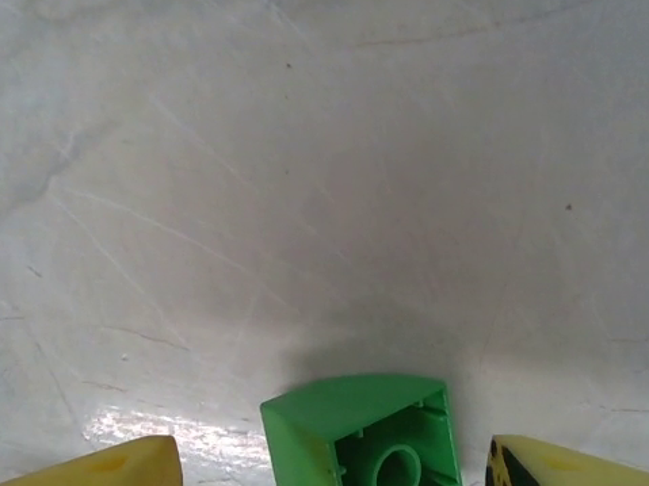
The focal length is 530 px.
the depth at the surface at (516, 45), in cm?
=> Around 11.1 centimeters
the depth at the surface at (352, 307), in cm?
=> Around 12.5 centimeters
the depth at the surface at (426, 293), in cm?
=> Around 12.1 centimeters
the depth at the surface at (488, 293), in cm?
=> Around 11.8 centimeters
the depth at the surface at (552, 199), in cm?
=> Around 11.4 centimeters
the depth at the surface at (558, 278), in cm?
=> Around 11.5 centimeters
